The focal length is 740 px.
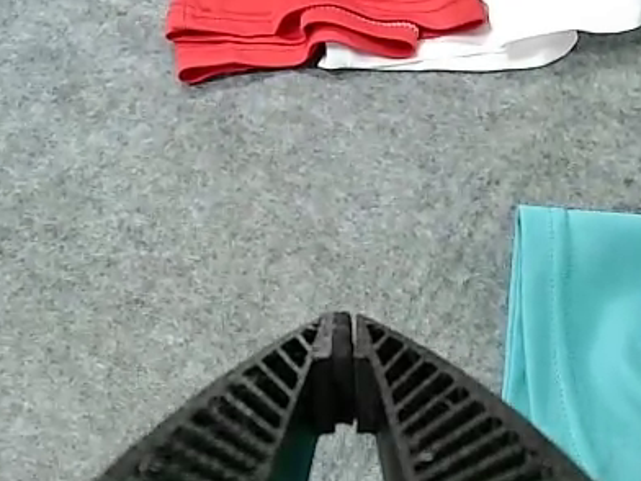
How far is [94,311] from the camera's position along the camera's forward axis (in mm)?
333

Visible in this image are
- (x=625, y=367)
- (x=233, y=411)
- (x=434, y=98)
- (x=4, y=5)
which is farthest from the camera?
(x=4, y=5)

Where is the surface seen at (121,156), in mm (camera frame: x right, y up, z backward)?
(-97, 41, -371)

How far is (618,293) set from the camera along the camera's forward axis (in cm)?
27.9

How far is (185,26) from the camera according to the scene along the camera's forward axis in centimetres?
38.9

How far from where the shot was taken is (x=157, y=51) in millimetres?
399

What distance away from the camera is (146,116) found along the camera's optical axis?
0.38 meters

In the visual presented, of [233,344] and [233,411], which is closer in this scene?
[233,411]

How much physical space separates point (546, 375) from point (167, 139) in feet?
0.69

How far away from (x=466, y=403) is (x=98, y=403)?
239 millimetres

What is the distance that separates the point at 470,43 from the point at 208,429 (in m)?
0.31

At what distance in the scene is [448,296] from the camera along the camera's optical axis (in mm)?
299

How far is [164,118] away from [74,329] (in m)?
0.11

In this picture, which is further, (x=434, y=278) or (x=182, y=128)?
(x=182, y=128)

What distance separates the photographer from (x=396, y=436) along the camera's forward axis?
9.9 cm

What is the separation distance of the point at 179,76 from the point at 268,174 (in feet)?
0.26

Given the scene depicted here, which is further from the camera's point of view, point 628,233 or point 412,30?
point 412,30

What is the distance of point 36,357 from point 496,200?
208mm

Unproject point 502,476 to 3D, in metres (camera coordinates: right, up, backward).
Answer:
(0.022, -0.029, -0.090)

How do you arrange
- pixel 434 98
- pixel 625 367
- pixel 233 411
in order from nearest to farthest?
pixel 233 411
pixel 625 367
pixel 434 98

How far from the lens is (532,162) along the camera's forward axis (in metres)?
0.33

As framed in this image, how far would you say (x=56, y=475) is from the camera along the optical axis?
11.84 inches

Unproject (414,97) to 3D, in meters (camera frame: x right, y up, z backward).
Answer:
(0.045, 0.069, -0.353)
